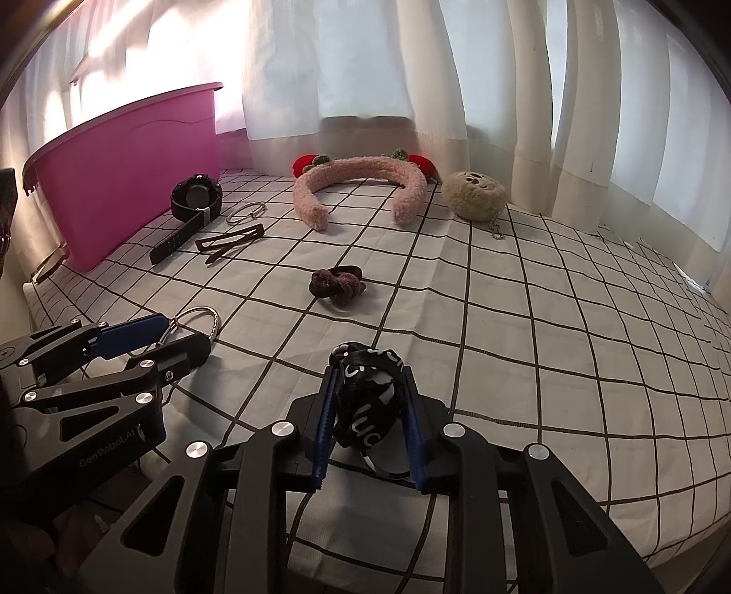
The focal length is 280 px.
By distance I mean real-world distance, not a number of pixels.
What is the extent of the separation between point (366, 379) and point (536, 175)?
31.3 cm

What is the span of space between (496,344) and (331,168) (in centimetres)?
28.4

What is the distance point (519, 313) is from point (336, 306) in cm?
11.9

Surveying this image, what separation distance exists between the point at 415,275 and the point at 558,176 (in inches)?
9.51

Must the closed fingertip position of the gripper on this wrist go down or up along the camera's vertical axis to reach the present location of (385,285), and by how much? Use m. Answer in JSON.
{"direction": "up", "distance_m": 0.053}

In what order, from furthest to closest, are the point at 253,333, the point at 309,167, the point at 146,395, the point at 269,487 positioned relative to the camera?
1. the point at 309,167
2. the point at 253,333
3. the point at 146,395
4. the point at 269,487

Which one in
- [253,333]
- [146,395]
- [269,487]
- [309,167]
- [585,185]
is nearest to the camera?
[269,487]

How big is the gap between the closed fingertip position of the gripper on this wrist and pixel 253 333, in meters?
0.077

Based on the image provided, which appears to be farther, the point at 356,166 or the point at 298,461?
the point at 356,166

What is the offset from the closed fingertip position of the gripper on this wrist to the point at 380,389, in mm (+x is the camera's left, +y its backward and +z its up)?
(-4, 30, 8)

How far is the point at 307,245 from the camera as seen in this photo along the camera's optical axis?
22.7 cm

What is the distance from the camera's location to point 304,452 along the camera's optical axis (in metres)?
0.068

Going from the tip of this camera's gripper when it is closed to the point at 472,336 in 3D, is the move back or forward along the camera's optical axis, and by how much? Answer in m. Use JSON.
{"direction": "forward", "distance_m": 0.023}

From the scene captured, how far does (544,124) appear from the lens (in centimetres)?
21.1

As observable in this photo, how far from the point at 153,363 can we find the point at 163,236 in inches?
10.49

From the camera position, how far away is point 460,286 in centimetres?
18.4

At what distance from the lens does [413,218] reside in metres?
0.253

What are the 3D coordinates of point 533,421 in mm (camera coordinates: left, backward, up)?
(-82, -111, -54)

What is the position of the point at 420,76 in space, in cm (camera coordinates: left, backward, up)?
(-6.5, -24.3, 28.0)

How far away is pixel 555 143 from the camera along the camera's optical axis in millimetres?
228

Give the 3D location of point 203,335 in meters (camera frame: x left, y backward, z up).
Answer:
(0.089, -0.135, -0.013)

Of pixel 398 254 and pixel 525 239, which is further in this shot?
pixel 525 239

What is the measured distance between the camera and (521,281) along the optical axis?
7.47 inches

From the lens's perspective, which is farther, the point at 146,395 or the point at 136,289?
the point at 136,289

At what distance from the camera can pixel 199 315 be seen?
17.0 centimetres

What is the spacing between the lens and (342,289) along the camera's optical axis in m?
0.164
